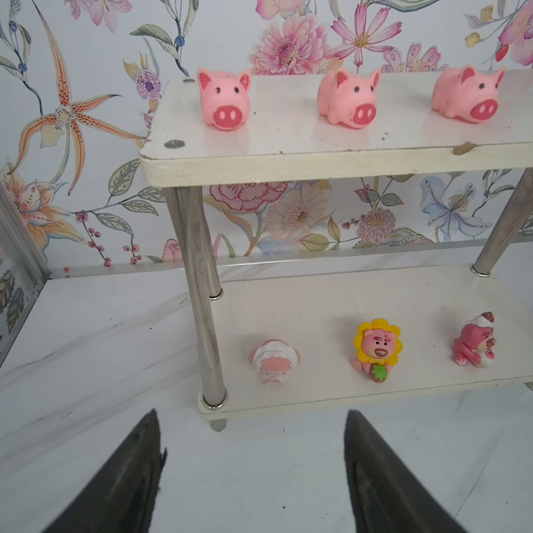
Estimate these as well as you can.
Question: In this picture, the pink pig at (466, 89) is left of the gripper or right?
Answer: Right.

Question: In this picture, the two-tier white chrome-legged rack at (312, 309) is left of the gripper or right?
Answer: Right.

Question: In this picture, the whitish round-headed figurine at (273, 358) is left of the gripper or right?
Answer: Right.

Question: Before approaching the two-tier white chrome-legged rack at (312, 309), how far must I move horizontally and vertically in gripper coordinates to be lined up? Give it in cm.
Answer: Right: 8.9 centimeters and down: 18.0 centimeters.

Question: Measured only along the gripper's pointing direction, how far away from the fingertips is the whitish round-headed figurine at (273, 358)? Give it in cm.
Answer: 18.9 centimeters.

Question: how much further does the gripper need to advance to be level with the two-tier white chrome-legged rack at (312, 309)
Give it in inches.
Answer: 12.2 inches.

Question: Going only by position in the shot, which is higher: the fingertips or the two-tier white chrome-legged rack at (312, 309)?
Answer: The two-tier white chrome-legged rack at (312, 309).

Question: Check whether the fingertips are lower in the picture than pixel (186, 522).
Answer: No.

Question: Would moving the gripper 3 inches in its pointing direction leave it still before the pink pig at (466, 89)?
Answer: Yes.

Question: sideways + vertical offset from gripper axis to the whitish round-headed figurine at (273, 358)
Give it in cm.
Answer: Right: 2.3 centimeters and down: 15.5 centimeters.

